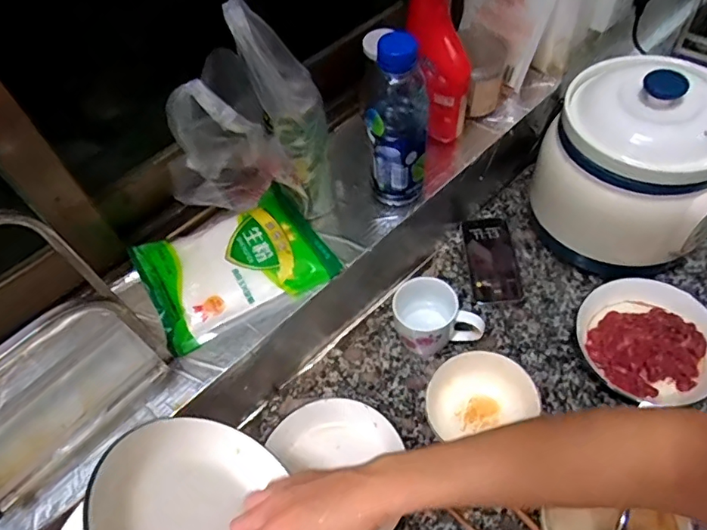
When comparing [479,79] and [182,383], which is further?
[479,79]

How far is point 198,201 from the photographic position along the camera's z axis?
64.3cm

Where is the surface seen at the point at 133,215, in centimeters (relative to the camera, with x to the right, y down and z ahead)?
(-26.5, -6.0, 63.2)

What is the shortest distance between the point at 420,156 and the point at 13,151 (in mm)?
400

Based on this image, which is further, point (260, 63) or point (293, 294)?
point (293, 294)

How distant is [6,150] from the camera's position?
464 millimetres

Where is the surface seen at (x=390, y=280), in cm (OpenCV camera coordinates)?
(5.7, 2.3, 77.9)

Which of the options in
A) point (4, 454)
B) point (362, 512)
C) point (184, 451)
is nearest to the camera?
point (362, 512)

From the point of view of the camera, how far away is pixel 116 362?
0.545m

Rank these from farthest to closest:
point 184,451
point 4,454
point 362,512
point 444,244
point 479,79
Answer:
point 444,244 > point 479,79 > point 4,454 > point 184,451 > point 362,512

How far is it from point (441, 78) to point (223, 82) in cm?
26.1

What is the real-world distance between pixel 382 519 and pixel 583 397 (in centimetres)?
36.1

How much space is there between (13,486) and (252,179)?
403mm

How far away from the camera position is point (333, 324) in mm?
713

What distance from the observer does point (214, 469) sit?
44.5 cm

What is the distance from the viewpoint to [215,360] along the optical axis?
567 mm

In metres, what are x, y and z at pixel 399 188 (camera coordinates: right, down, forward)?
(0.056, -0.093, 0.625)

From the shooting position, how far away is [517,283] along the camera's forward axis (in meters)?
0.708

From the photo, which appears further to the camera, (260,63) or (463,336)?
(463,336)

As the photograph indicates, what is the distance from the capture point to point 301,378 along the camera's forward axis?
0.671 meters

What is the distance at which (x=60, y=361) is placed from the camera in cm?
55.4

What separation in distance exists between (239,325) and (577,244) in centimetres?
45.0

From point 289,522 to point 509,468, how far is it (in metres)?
0.159
